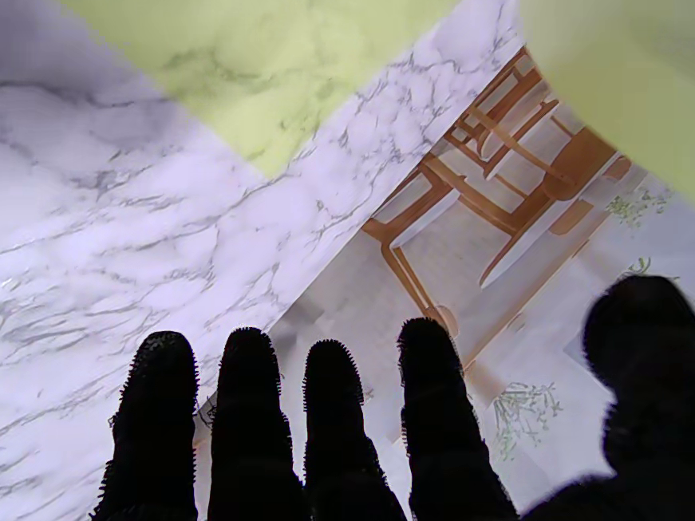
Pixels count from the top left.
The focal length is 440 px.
Check: the flat sheet at (241, 53) nearer than 10 centimetres to camera?
a) Yes
b) No
b
Need the closer of the surface at (73, 45) and the surface at (262, 6) to the camera.
a) the surface at (262, 6)
b) the surface at (73, 45)
b
Depth estimate for the surface at (30, 267), please.
a) 19.9 centimetres
b) 9.2 centimetres
a
What's the z-distance of the surface at (339, 73) from the camera?
a) 13.3 centimetres
b) 97.9 centimetres
c) 50.3 centimetres
d) 25.8 centimetres
d
i need the depth for the surface at (516, 412)
a) 52.4 centimetres
b) 79.2 centimetres
c) 119.8 centimetres
a
Compute the depth of the surface at (494, 434) in camera coordinates.
a) 35.9 centimetres
b) 77.2 centimetres
c) 52.7 centimetres
d) 24.5 centimetres
c
